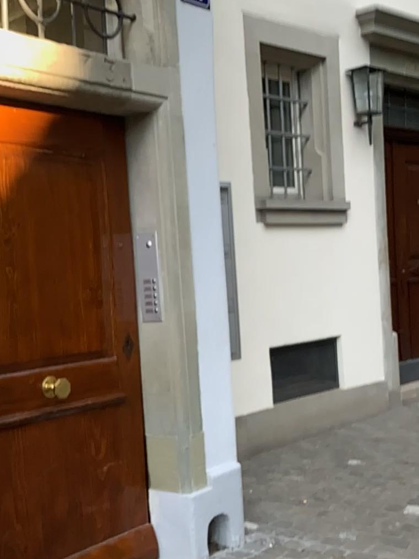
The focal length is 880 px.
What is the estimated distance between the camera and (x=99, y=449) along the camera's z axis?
11.2 ft

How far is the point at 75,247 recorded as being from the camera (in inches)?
132

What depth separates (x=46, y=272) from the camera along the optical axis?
3.23 m

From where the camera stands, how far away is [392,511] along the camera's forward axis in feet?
12.5

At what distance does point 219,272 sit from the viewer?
151 inches

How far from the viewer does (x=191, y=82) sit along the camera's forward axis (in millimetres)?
3500

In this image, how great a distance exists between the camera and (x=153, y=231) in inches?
138

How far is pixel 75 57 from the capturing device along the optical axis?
3.09 metres

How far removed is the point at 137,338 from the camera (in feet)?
11.6
